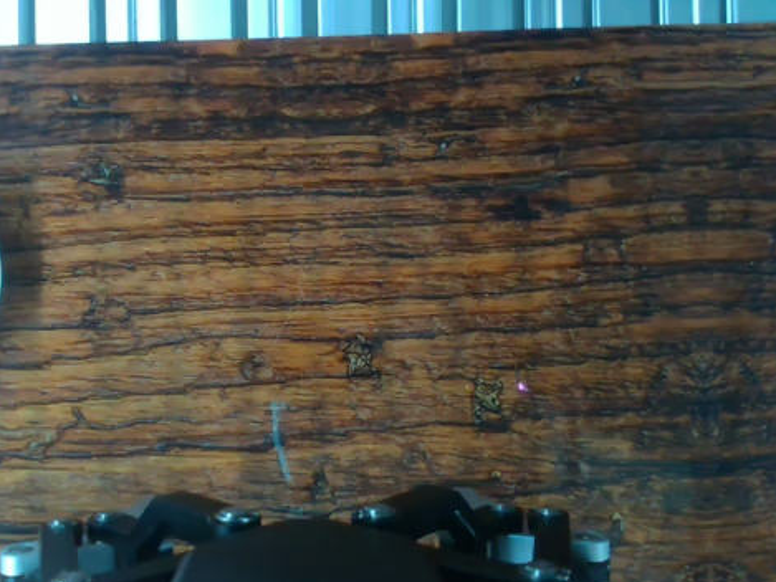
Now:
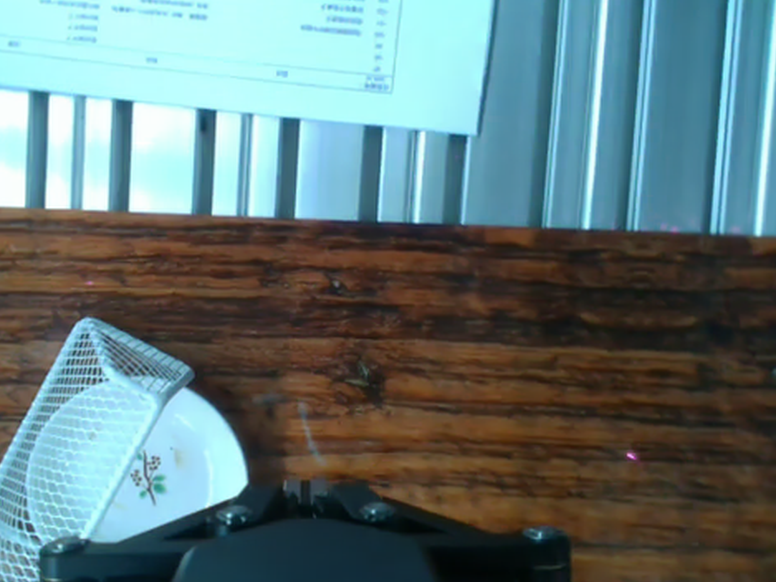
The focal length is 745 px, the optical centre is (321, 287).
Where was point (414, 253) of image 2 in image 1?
[139, 67]
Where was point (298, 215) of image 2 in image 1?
[38, 41]
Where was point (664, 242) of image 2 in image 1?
[343, 44]
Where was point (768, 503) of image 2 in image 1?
[448, 255]
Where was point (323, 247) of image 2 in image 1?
[61, 67]
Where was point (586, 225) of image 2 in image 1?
[280, 34]
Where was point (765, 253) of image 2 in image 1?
[426, 47]
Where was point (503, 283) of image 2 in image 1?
[216, 88]
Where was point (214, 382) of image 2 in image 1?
out of view
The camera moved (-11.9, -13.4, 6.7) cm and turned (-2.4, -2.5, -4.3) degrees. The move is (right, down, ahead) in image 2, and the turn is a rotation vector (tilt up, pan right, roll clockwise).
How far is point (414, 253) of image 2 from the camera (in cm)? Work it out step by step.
In image 1: (139, 67)
Lens distortion: small
Corrected for the turn = (139, 67) rotated by (2.4, 2.5, 4.3) degrees = (189, 23)
Shift in y = 23 − 253 = -230 px
Pixels from centre = 23 − 287 = -264 px
Depth = (focal length × move down − pixels from centre × move ahead) ÷ shift = (745 × (-13.4) − (-264) × 6.7) ÷ (-230) = (-9983 − (-1768.8)) ÷ (-230) = -8214.2 ÷ (-230) = 35.7 cm
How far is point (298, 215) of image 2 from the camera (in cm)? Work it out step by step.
In image 1: (38, 41)
Lens distortion: small
Corrected for the turn = (38, 41) rotated by (2.4, 2.5, 4.3) degrees = (91, -10)
Shift in y = -10 − 215 = -225 px
Pixels from centre = -10 − 287 = -297 px
Depth = (focal length × move down − pixels from centre × move ahead) ÷ shift = (745 × (-13.4) − (-297) × 6.7) ÷ (-225) = (-9983 − (-1989.9)) ÷ (-225) = -7993.1 ÷ (-225) = 35.5 cm
